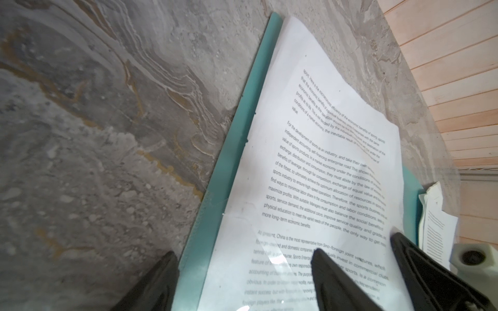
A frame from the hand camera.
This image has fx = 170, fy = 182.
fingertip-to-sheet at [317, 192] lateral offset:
Right 7.1 centimeters
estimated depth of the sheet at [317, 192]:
16.5 centimeters
